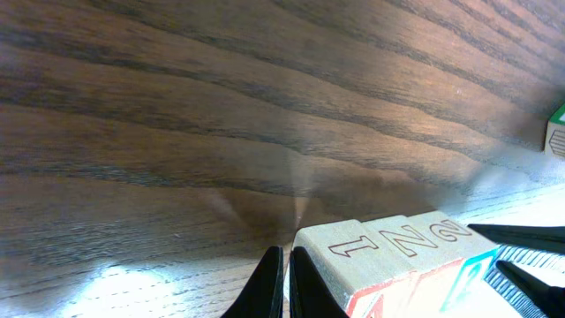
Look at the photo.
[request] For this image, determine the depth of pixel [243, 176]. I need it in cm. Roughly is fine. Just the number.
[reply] 8
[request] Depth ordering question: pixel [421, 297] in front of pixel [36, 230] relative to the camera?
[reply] No
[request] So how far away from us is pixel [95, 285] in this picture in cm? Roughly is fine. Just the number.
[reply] 7
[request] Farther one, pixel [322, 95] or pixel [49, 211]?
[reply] pixel [322, 95]
